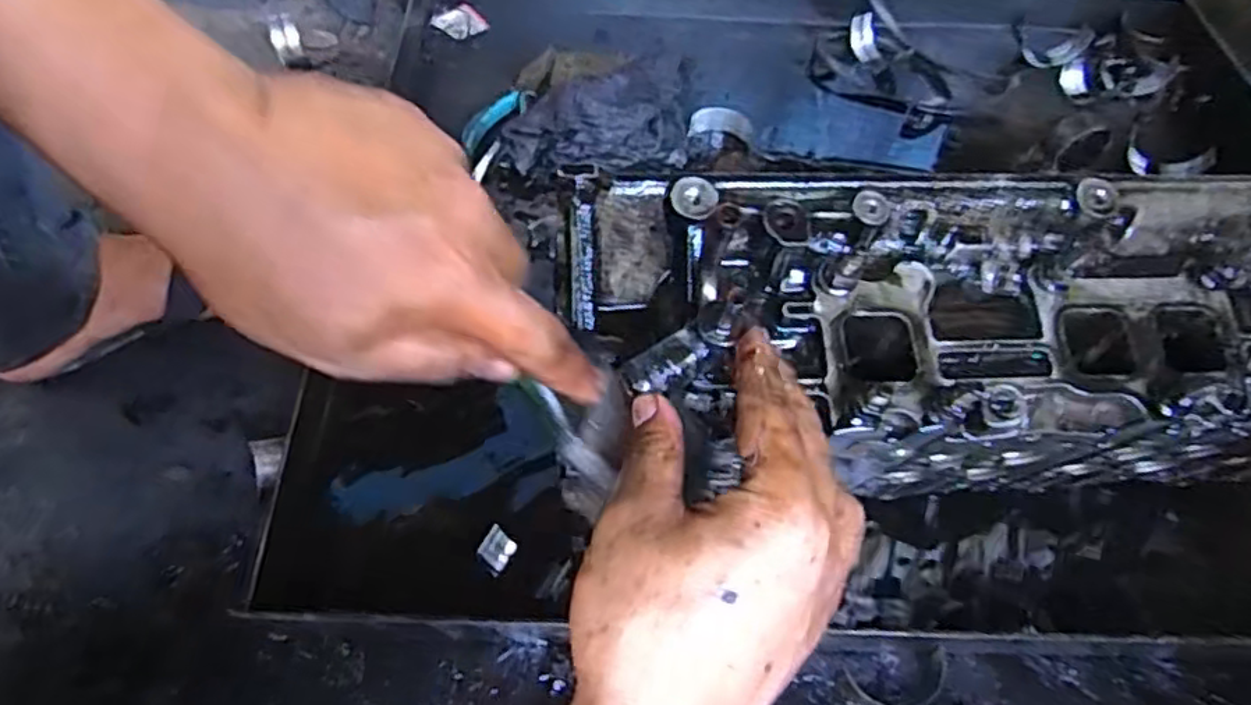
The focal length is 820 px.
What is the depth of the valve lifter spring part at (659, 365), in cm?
32.2
